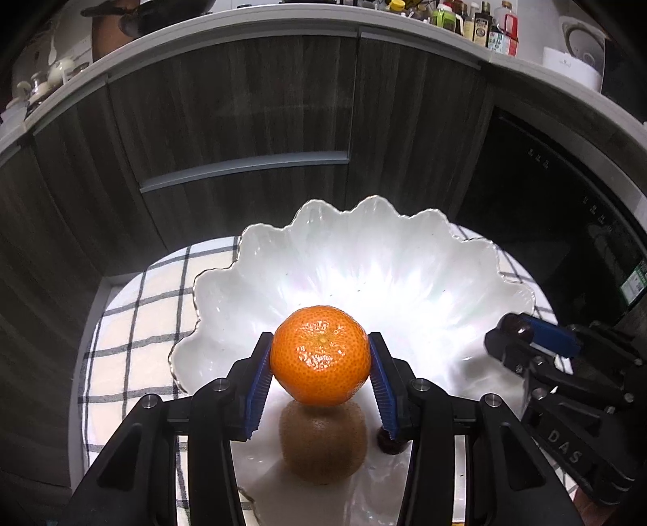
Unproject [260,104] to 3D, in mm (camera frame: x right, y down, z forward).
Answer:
(-137, -386, 457)

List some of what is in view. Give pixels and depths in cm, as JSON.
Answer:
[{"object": "white scalloped bowl", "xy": [404, 259], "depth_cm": 24.4}, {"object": "kiwi", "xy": [322, 443], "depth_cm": 11.7}, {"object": "mandarin", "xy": [320, 355], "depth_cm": 9.2}]

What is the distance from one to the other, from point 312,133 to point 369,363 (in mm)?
585

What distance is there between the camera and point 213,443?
0.048 metres

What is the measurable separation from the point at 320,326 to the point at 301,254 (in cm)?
13.8

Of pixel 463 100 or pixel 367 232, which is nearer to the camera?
pixel 367 232

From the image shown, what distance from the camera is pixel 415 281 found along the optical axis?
0.242m

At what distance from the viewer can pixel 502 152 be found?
0.480m

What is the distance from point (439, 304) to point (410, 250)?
6.3cm

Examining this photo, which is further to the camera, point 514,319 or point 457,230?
point 457,230

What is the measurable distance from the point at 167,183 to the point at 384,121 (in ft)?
1.947

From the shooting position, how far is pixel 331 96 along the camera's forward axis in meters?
0.468

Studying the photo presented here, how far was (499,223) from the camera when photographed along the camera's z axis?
0.601m

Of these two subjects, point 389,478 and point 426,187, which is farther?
point 426,187

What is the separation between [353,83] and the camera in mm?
444

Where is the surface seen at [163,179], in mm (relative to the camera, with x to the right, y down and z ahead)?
(-423, -257, 540)

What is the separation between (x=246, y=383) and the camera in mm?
76

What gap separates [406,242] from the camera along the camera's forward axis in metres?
0.241
